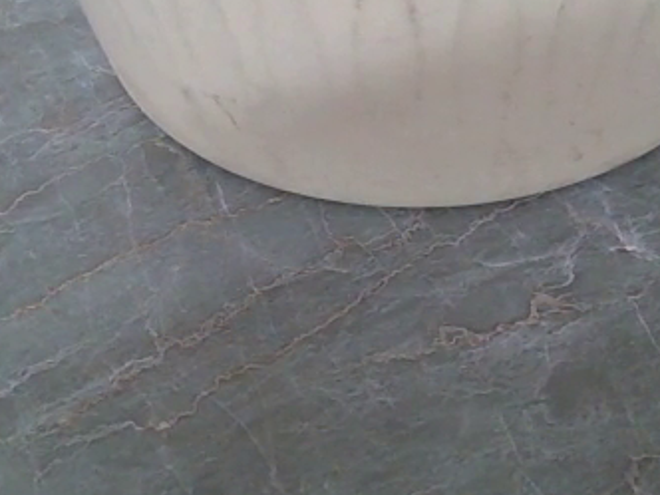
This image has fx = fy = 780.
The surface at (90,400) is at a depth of 18.1 centimeters.
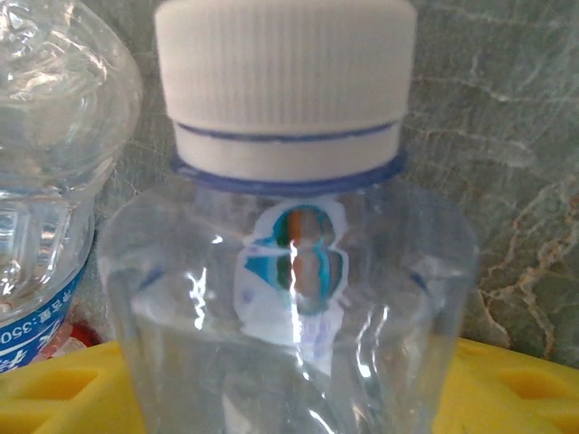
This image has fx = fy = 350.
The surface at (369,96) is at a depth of 6.7 centimeters.
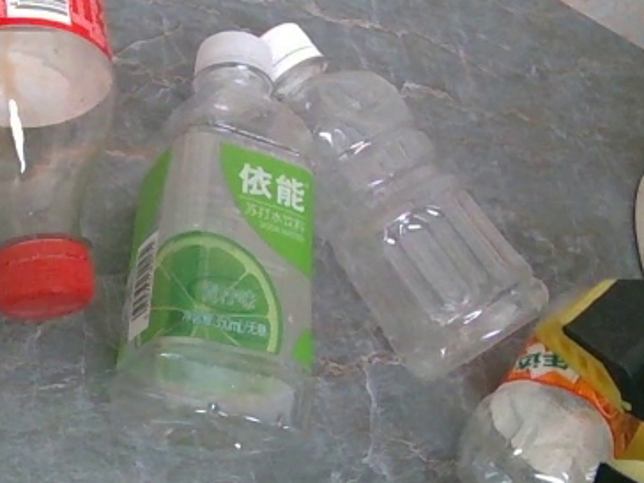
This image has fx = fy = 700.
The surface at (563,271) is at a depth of 41.2 centimeters.
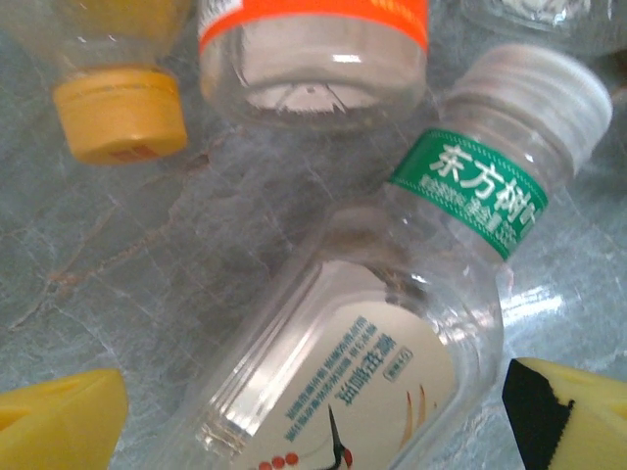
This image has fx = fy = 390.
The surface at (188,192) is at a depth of 13.7 centimeters.
